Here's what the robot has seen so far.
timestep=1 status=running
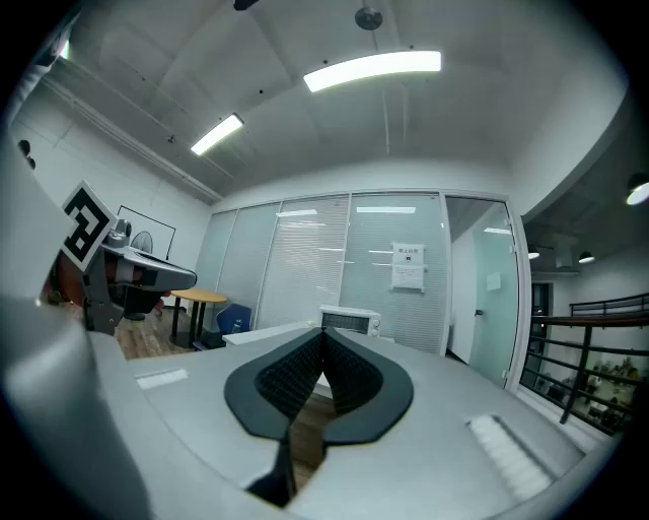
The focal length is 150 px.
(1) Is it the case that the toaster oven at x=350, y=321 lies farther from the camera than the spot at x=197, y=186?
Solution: No.
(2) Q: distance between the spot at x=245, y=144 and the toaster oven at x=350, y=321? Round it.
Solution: As the crow flies, the spot at x=245, y=144 to the toaster oven at x=350, y=321 is 3.6 m.
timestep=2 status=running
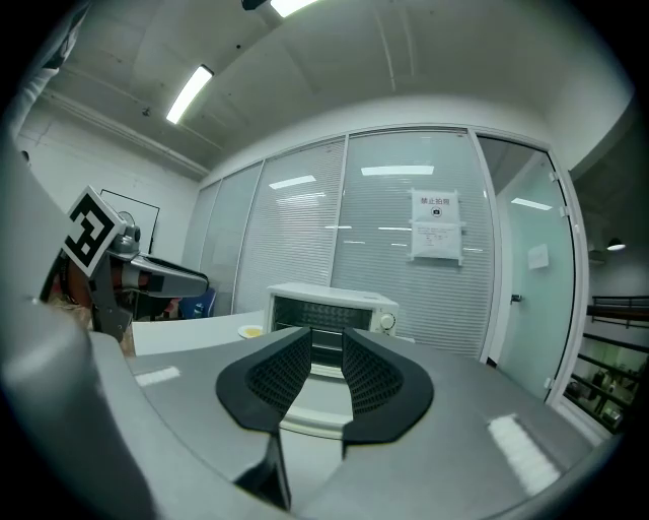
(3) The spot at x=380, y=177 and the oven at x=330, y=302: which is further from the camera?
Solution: Looking at the spot at x=380, y=177 and the oven at x=330, y=302, the one further back is the spot at x=380, y=177.
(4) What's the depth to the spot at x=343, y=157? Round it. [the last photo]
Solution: The spot at x=343, y=157 lies at roughly 1.2 m from the camera.
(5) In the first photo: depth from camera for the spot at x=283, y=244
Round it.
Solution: The spot at x=283, y=244 sits 2.0 m from the camera.
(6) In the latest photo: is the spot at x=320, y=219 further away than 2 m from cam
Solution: No.
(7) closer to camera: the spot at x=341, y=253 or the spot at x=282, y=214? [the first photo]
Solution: Depth-wise, of the spot at x=341, y=253 and the spot at x=282, y=214, the nearer is the spot at x=341, y=253.
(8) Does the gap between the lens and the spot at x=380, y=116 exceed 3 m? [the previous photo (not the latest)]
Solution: No.
